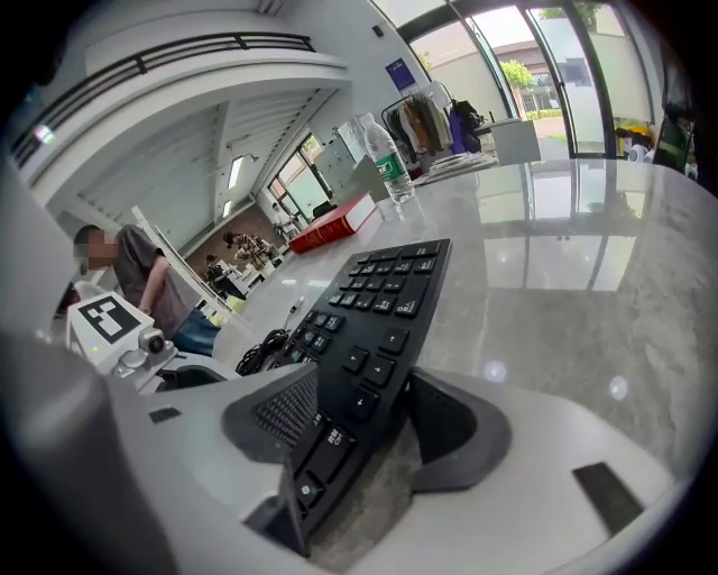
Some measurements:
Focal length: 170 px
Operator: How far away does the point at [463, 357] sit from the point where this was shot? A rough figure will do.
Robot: 9 centimetres
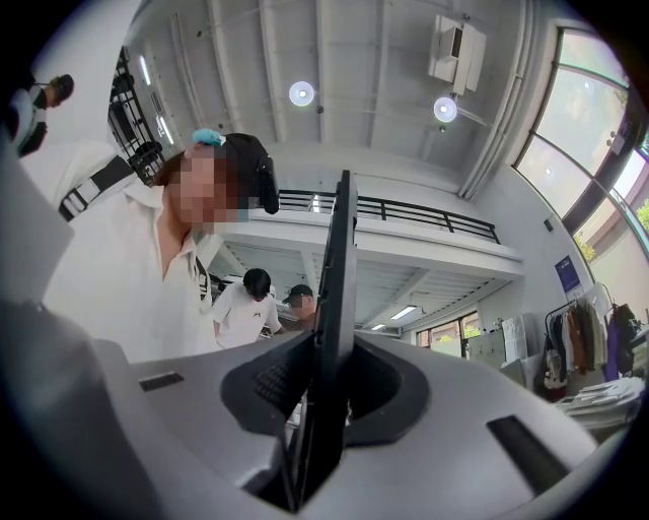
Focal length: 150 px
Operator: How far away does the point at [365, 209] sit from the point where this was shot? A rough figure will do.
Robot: 283 centimetres
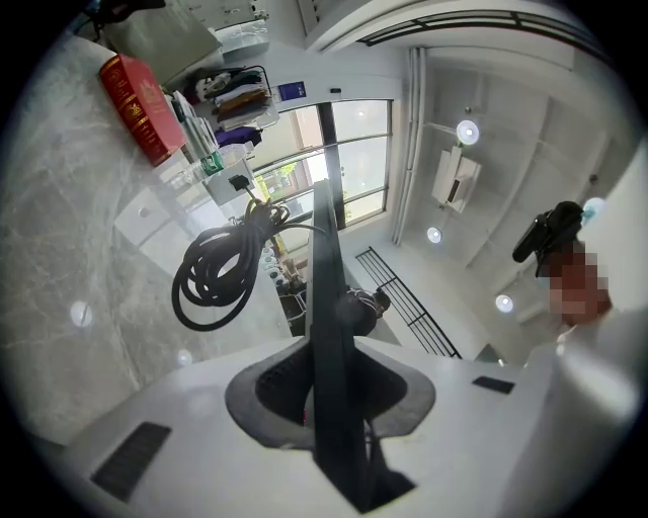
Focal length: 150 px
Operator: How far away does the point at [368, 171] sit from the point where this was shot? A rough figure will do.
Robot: 414 centimetres
